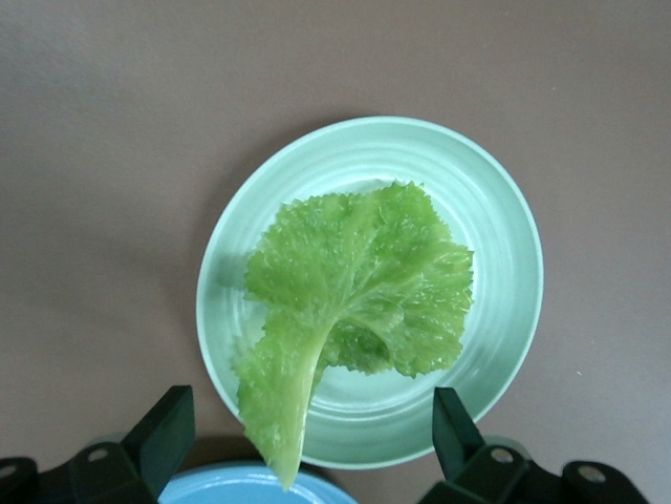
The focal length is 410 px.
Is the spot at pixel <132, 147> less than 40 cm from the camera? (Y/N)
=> Y
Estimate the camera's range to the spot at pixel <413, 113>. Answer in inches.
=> 9.1 in
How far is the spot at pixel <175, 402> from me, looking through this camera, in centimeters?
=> 13.6 cm
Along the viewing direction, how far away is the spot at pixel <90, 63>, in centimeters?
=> 19.0 cm
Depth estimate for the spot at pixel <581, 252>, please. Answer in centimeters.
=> 27.8 cm
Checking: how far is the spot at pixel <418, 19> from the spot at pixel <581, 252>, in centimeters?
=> 18.6 cm
